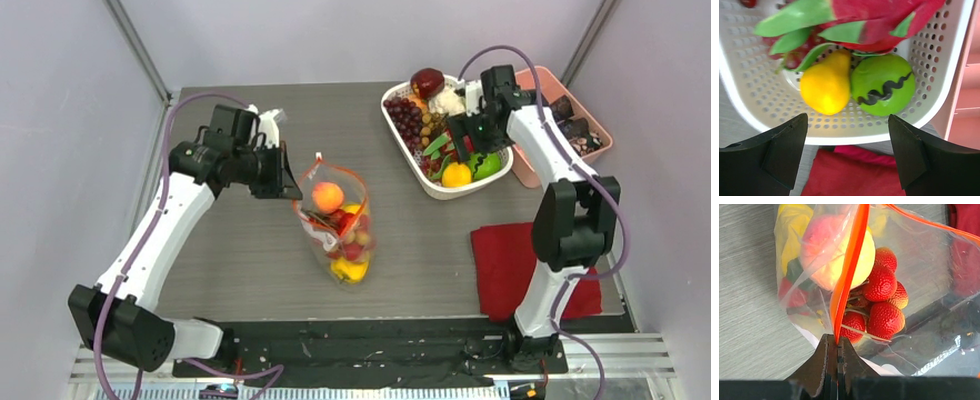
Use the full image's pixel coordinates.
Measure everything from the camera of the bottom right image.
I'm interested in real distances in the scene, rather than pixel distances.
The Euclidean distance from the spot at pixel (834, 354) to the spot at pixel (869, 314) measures 16 cm.
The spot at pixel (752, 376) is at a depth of 35 cm.
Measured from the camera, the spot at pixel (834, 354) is 11 cm away.
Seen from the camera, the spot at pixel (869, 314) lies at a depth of 26 cm.
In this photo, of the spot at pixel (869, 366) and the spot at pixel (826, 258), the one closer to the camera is the spot at pixel (869, 366).
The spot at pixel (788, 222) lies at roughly 28 cm from the camera.
